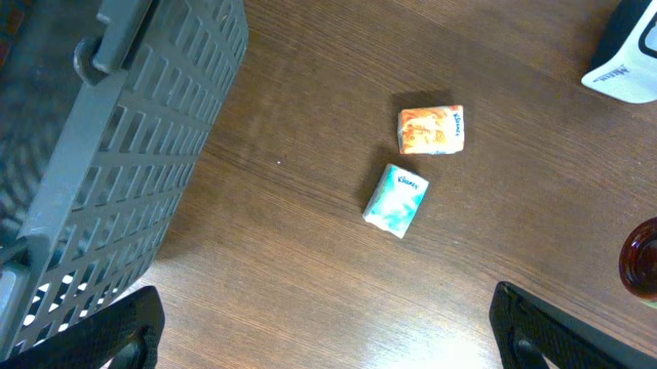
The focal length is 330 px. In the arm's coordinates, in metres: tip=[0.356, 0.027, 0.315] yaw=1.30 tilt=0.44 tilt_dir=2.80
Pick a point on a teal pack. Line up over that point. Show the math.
Teal pack: pixel (397, 196)
Going straight down, the gripper lands at: (320, 209)
Gap right in the image ≈ 0.091 m
Gap up in the image ≈ 0.018 m
Image right, in the arm's axes = (cos(yaw), sin(yaw)) = (cos(1.30), sin(1.30)) = (0.267, 0.964)
Image up, in the arm's axes = (-sin(yaw), cos(yaw)) = (-0.964, 0.267)
Move = gap right × image right + gap up × image up = 0.091 × (0.267, 0.964) + 0.018 × (-0.964, 0.267) = (0.007, 0.093) m
New position = tip + move = (0.356, 0.027) + (0.007, 0.093) = (0.363, 0.120) m
Length of the move = √(0.007² + 0.093²) = 0.093 m
Already lined up (within 0.02 m)? 0.093 ≥ 0.02, so no
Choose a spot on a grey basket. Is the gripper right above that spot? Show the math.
Grey basket: pixel (92, 226)
Going straight down, the gripper lands at: (320, 209)
Gap right in the image ≈ -0.149 m
Gap up in the image ≈ 0.005 m (measured in the arm's xy plane; from this camera angle, the point appears below the landing spot)
Image right, in the arm's axes = (cos(yaw), sin(yaw)) = (cos(1.30), sin(1.30)) = (0.267, 0.964)
Image up, in the arm's axes = (-sin(yaw), cos(yaw)) = (-0.964, 0.267)
Move = gap right × image right + gap up × image up = -0.149 × (0.267, 0.964) + 0.005 × (-0.964, 0.267) = (-0.045, -0.142) m
New position = tip + move = (0.356, 0.027) + (-0.045, -0.142) = (0.311, -0.115) m
Length of the move = √((-0.045)² + (-0.142)²) = 0.149 m
Lined up (within 0.02 m)? 0.149 ≥ 0.02, so no
